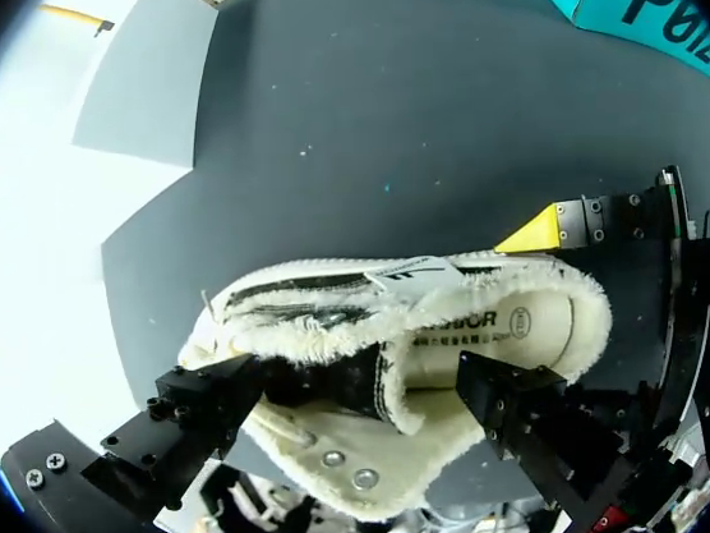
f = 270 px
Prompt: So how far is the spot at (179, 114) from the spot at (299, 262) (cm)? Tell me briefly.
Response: About 22cm, straight-line.

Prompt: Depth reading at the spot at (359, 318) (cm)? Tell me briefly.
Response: About 7cm from the camera.

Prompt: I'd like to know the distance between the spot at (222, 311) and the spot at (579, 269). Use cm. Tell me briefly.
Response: roughly 22cm

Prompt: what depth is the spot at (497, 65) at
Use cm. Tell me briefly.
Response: Roughly 13cm.

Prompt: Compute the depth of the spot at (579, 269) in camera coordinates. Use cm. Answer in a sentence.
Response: The depth is 12cm.

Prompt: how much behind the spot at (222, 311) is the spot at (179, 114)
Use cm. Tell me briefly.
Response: by 6cm

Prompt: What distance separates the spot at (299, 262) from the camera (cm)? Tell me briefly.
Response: Looks like 17cm.

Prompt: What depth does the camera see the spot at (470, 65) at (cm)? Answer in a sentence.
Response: The camera is 13cm from the spot at (470, 65).

